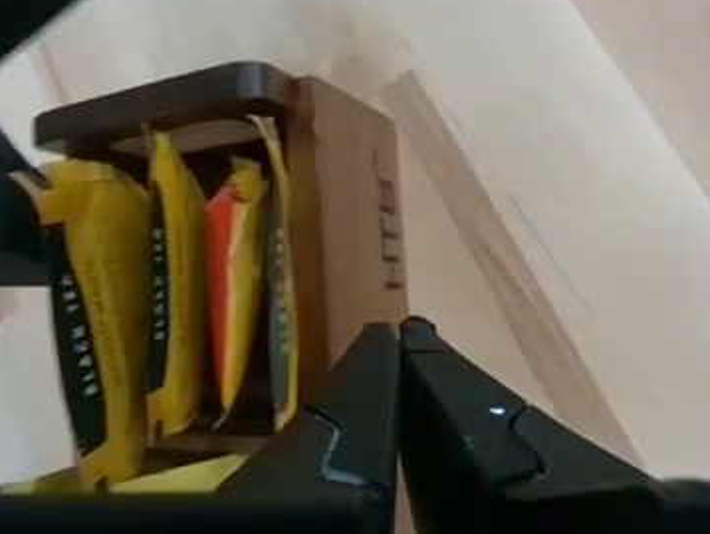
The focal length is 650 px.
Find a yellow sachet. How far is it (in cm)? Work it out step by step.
Location: (177, 348)
Edge pixels: (174, 434), (179, 156)
Size in pixels = √((179 - 174)² + (434 - 156)²) = 278 px
Actual size ≈ 5.8 cm
Depth = focal length · actual size / size in pixels = 650 · 5.8 / 278 = 13.6 cm
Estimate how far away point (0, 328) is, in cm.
25.7
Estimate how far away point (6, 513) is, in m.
0.033
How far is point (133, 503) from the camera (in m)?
0.035
